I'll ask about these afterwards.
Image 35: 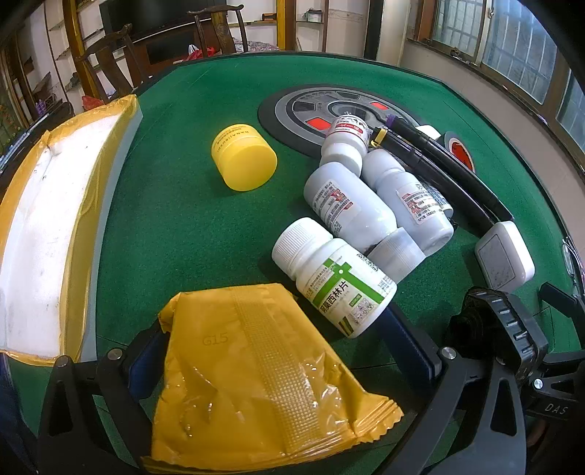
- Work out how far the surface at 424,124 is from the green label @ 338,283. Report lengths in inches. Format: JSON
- {"value_in": 11.8}
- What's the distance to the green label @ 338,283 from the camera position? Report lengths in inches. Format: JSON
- {"value_in": 3.9}
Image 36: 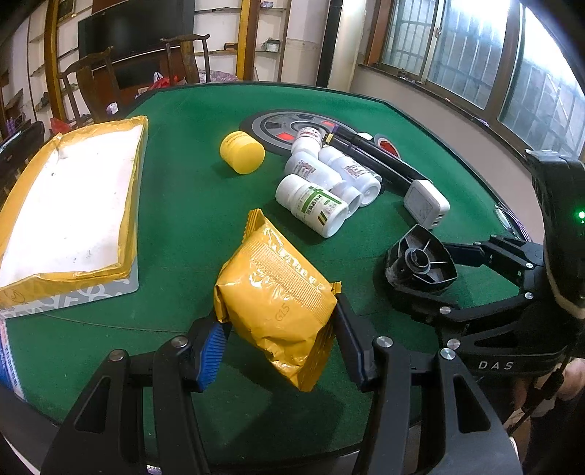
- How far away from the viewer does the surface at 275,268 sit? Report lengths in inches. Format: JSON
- {"value_in": 4.0}
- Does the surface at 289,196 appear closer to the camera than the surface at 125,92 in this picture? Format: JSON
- {"value": true}
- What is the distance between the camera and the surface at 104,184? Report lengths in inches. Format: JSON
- {"value_in": 8.1}
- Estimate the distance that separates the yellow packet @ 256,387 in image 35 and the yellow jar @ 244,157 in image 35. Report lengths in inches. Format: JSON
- {"value_in": 5.4}
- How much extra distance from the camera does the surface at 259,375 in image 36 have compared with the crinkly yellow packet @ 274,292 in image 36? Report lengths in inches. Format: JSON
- {"value_in": 0.8}
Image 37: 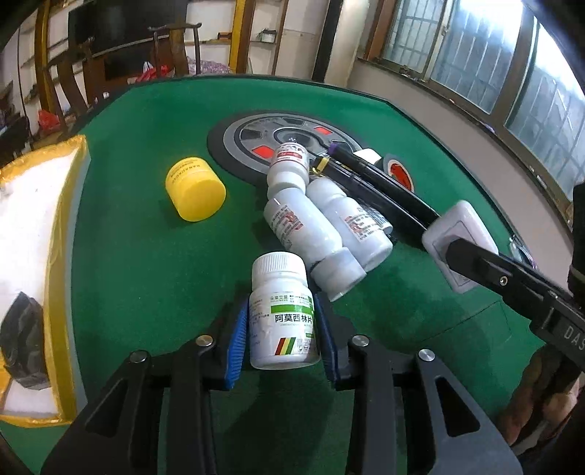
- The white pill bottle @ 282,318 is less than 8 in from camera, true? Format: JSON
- {"value": true}
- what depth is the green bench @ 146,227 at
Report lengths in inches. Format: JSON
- {"value_in": 6.3}
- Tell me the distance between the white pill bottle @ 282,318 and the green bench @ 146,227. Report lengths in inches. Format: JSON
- {"value_in": 5.3}
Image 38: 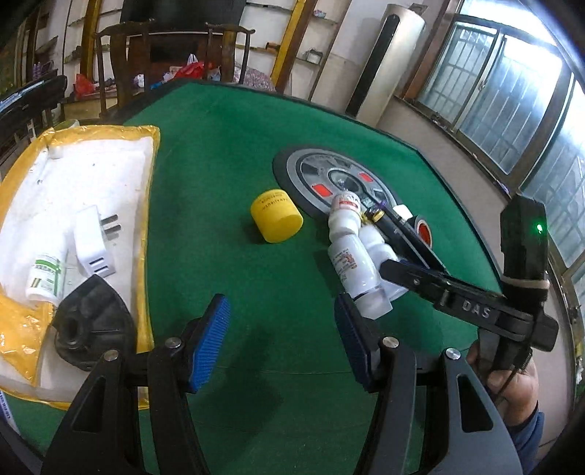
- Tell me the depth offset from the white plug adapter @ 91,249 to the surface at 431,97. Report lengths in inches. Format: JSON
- {"value_in": 49.5}
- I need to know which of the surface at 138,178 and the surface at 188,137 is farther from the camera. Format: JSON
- {"value": "surface at 188,137"}
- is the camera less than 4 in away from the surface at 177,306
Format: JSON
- {"value": false}
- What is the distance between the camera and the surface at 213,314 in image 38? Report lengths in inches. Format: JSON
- {"value_in": 3.6}
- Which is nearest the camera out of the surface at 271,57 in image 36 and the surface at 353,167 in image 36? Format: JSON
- {"value": "surface at 353,167 in image 36"}
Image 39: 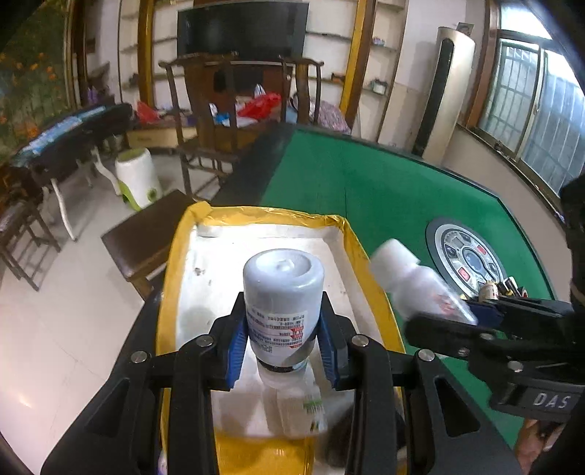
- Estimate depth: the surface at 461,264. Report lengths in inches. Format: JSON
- {"value_in": 11.0}
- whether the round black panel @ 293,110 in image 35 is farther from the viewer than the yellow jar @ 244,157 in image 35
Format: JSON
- {"value": true}
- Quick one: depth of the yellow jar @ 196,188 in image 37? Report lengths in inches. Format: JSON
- {"value_in": 5.9}
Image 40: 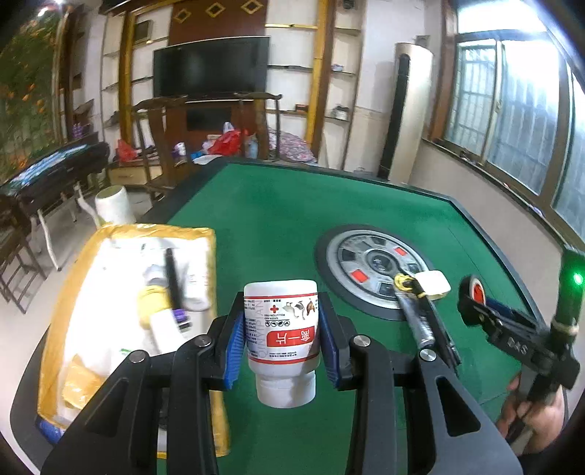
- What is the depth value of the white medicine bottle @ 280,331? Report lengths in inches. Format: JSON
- {"value_in": 3.4}
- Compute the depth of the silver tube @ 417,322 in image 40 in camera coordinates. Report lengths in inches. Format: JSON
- {"value_in": 9.2}
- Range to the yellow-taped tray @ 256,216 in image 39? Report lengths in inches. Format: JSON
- {"value_in": 9.4}
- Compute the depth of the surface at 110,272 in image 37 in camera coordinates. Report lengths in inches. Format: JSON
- {"value_in": 5.1}
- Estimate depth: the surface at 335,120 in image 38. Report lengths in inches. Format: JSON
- {"value_in": 21.5}
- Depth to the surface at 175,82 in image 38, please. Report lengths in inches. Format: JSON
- {"value_in": 19.1}
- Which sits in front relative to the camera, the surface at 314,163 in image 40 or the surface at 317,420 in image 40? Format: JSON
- {"value": "surface at 317,420 in image 40"}
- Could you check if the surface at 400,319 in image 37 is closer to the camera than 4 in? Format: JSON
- {"value": false}
